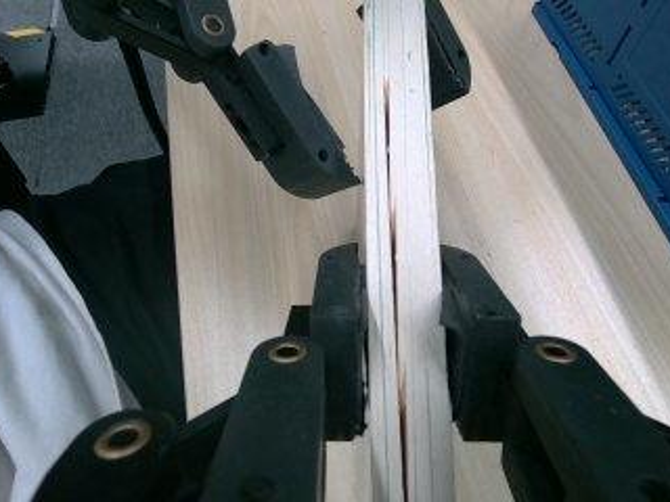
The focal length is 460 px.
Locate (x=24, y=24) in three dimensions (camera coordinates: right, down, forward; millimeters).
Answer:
(-886, -649, 1324)

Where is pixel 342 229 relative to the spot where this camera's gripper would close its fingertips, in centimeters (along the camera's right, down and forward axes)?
(-0.9, -1.8, 12.4)

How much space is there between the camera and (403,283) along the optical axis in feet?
0.252

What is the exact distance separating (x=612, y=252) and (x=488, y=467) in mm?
122

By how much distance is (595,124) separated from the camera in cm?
25.8

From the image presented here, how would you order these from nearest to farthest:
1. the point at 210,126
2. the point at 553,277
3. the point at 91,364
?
the point at 553,277 < the point at 91,364 < the point at 210,126

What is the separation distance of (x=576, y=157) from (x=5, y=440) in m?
0.312

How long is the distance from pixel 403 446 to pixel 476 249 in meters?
0.171

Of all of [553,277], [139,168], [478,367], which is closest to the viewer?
[478,367]

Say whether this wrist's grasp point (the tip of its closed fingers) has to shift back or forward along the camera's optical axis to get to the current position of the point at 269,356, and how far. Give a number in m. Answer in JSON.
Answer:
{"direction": "back", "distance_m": 0.044}

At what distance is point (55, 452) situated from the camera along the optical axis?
20.1cm

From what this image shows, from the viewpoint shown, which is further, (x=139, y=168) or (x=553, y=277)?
(x=139, y=168)

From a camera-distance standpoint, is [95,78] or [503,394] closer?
[503,394]

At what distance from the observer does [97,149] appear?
42.73 inches

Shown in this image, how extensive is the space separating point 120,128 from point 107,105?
3.69 inches

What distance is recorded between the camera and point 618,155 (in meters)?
0.247

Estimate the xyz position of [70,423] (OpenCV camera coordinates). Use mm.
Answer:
(-119, 78, 209)

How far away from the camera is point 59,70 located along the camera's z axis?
122.6cm

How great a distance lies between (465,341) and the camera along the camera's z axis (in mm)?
71

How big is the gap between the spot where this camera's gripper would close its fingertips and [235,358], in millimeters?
120

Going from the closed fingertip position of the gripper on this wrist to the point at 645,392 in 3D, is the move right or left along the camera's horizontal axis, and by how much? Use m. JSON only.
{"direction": "right", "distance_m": 0.120}

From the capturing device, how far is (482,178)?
0.803 feet

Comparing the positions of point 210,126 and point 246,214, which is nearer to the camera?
point 246,214

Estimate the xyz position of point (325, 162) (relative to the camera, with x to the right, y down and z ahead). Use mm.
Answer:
(-2, -22, 111)

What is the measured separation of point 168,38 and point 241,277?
0.138 metres

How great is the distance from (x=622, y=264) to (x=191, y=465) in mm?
225

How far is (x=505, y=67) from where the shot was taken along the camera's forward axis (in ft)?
0.929
